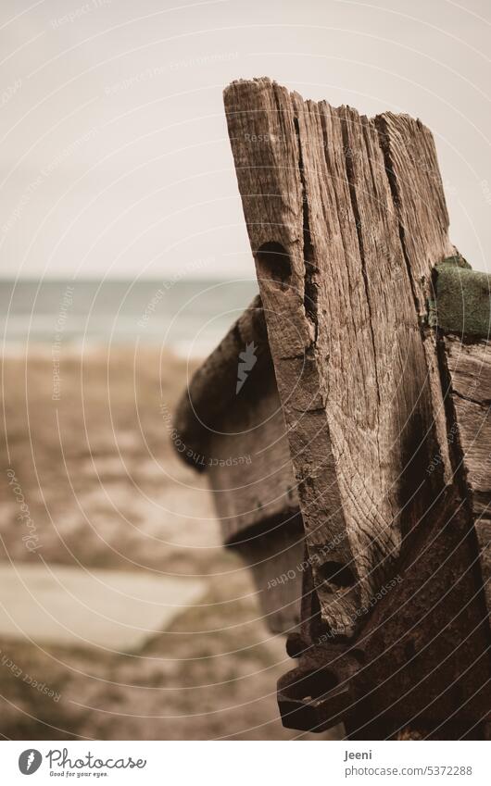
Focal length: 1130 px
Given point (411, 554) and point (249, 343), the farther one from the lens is point (249, 343).
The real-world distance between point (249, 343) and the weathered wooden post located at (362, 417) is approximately thirty-three centimetres.
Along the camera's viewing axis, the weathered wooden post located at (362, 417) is one hundred four centimetres out.
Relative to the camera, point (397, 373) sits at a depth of one hundred eight centimetres.
